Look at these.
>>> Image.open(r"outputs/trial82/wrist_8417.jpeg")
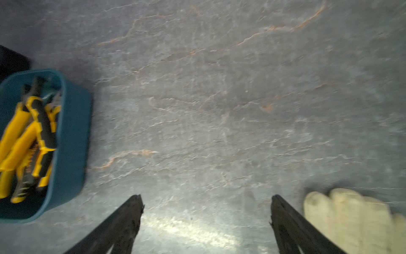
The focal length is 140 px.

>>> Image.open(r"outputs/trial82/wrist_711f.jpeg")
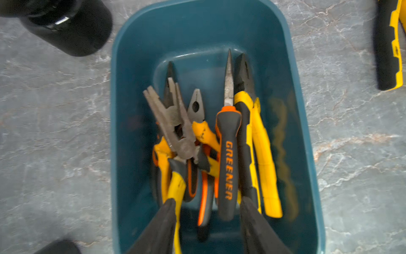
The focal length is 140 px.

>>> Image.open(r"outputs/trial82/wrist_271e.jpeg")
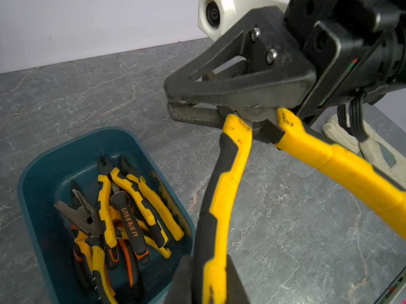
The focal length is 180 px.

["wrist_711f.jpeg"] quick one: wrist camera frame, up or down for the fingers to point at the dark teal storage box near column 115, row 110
up
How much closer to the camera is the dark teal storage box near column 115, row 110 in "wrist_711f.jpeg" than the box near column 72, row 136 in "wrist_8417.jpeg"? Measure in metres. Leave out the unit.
0.129
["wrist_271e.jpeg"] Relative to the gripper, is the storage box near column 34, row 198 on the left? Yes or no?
Yes.
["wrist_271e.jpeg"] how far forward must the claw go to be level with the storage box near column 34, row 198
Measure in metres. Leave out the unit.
0.140
